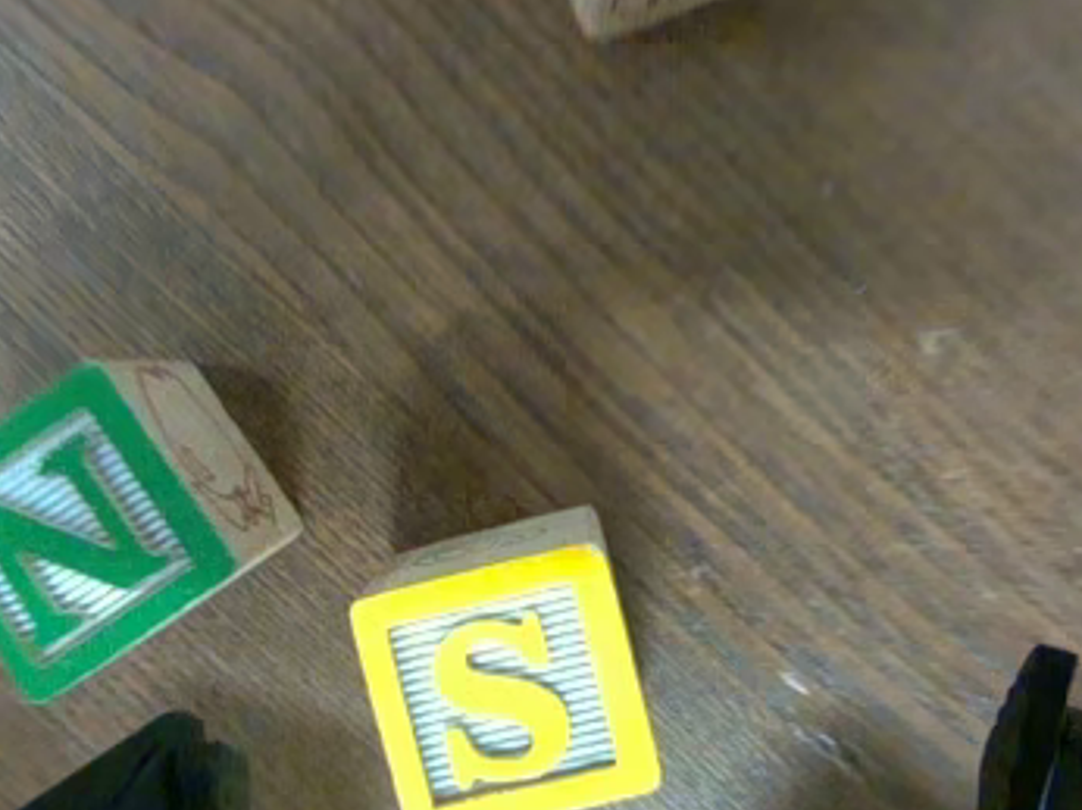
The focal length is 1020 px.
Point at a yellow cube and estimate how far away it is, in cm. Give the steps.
Pixel: (492, 636)
Edge pixels: (376, 710), (628, 647)
Size in pixels = √((628 − 376)² + (710 − 647)²) = 260 px
Physical size ≈ 3.1 cm
Depth = focal length × physical size ÷ size in pixels = 1020 × 3.1 ÷ 260 = 12.2 cm
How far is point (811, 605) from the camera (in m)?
0.151
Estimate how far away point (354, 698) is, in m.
0.151
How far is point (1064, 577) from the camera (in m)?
0.151
